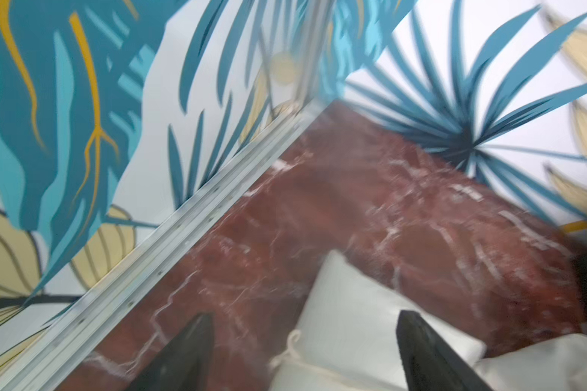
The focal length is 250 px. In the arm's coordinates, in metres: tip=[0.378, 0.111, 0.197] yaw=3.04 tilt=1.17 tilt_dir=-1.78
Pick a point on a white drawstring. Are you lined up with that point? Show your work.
White drawstring: pixel (291, 355)
Spot straight below the gripper: (255, 367)
Offset right in the image ≈ 0.020 m
Offset up in the image ≈ 0.003 m
Image right, in the arm's axes = (cos(yaw), sin(yaw)) = (cos(3.04), sin(3.04)) = (-0.995, 0.101)
Image up, in the arm's axes = (-sin(yaw), cos(yaw)) = (-0.101, -0.995)
Move = offset right × image right + offset up × image up = 0.020 × (-0.995, 0.101) + 0.003 × (-0.101, -0.995) = (-0.020, -0.001) m
Target = tip + move = (0.378, 0.111) + (-0.020, -0.001) = (0.358, 0.110) m
Distance to move = √((-0.020)² + (-0.001)²) = 0.02002 m
Lined up (within 0.02 m)? 0.02002 ≥ 0.02, so no
